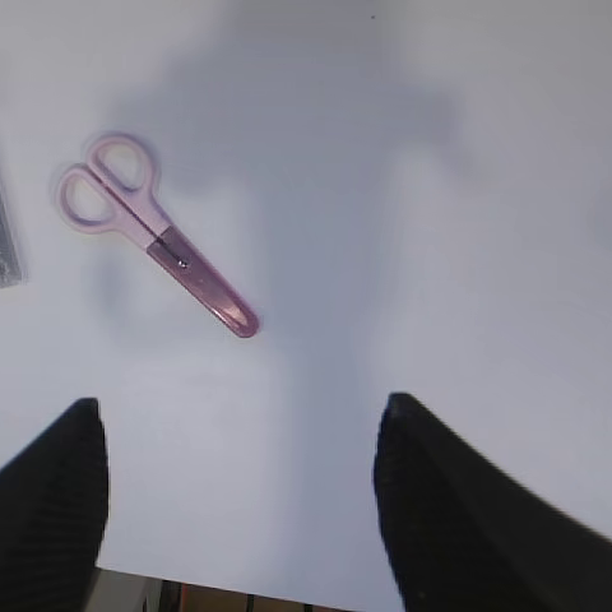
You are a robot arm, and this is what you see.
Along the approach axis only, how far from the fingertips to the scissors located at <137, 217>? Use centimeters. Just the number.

19.7

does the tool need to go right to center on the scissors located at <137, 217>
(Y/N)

N

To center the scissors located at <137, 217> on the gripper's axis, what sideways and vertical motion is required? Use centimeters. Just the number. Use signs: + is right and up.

(-4.7, -2.6)

